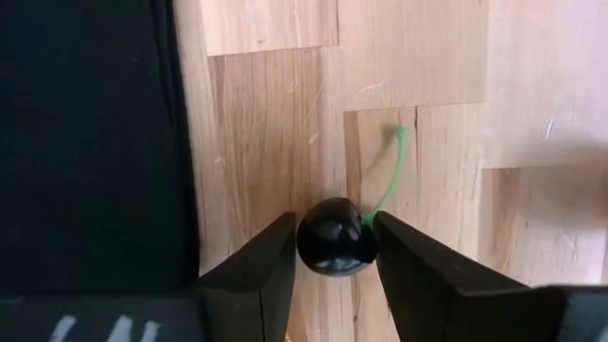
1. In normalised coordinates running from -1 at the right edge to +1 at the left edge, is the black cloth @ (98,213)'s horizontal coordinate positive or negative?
positive
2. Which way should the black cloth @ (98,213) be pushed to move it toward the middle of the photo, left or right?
right
